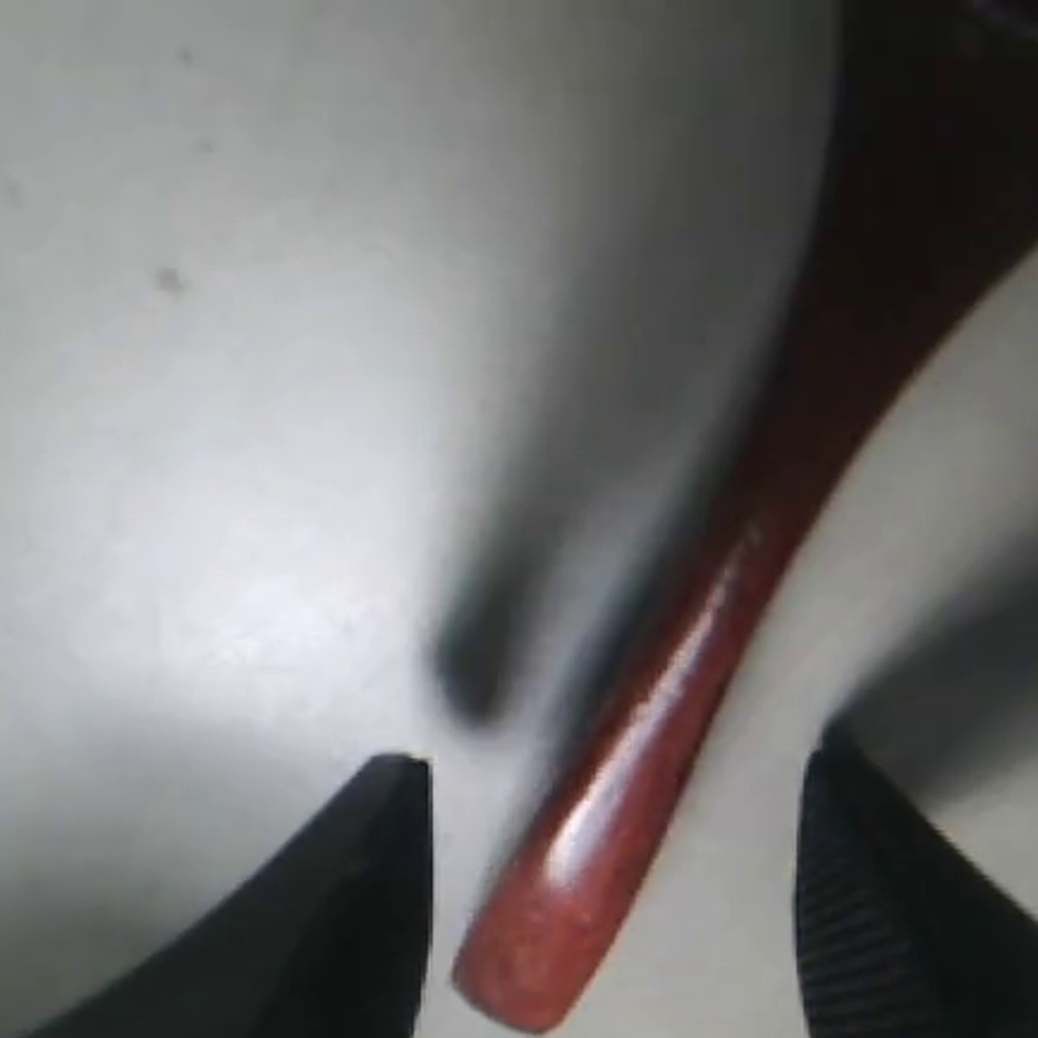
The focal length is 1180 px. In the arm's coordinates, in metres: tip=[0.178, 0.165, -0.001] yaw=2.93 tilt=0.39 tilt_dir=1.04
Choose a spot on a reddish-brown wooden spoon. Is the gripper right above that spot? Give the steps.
Reddish-brown wooden spoon: at (988, 113)
Going straight down, the gripper lands at: (620, 838)
Gap right in the image ≈ 0.021 m
Gap up in the image ≈ 0.072 m
Image right, in the arm's axes = (cos(yaw), sin(yaw)) = (cos(2.93), sin(2.93)) = (-0.978, 0.210)
Image up, in the arm's axes = (-sin(yaw), cos(yaw)) = (-0.210, -0.978)
Move = gap right * image right + gap up * image up = 0.021 * (-0.978, 0.210) + 0.072 * (-0.210, -0.978) = (-0.036, -0.066) m
Target = tip + move = (0.178, 0.165) + (-0.036, -0.066) = (0.142, 0.099) m
Length of the move = sqrt((-0.036)^2 + (-0.066)^2) = 0.075 m
Lined up (within 0.02 m)? 0.075 >= 0.02, so no
